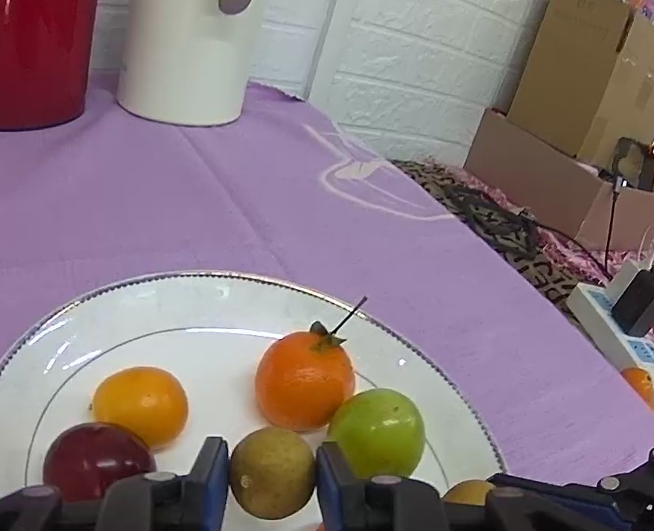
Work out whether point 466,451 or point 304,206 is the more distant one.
point 304,206
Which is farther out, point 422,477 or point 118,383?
point 422,477
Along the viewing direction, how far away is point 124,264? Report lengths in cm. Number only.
29.6
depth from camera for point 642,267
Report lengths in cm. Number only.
55.2
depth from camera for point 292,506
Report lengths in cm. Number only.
13.3
